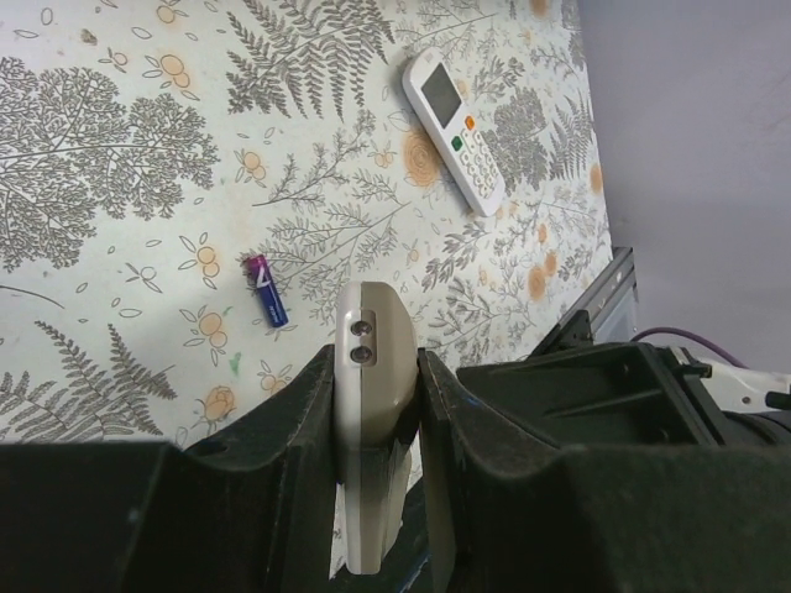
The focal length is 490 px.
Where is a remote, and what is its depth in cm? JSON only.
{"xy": [433, 93], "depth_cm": 35.7}
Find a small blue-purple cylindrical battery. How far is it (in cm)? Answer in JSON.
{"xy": [256, 264], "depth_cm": 26.9}
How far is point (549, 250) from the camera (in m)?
0.546
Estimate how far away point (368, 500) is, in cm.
12.7
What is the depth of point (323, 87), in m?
0.308
